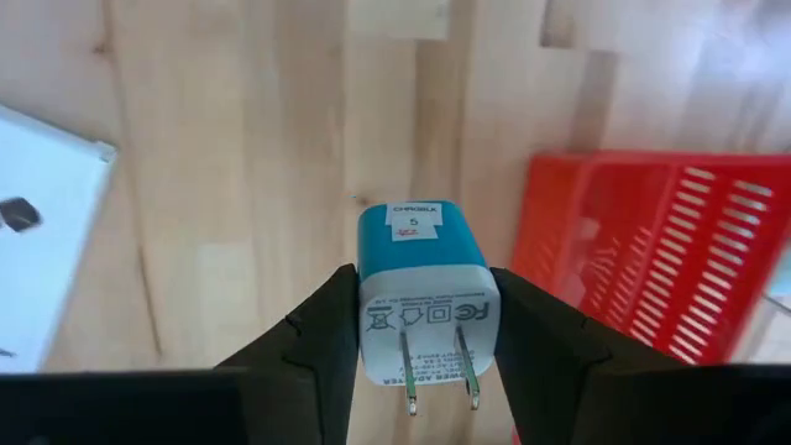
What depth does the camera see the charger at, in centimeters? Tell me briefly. Roughly 9 cm from the viewpoint.
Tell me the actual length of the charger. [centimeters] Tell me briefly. It's 5 cm long.
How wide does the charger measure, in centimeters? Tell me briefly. About 3 cm, judging by the image.
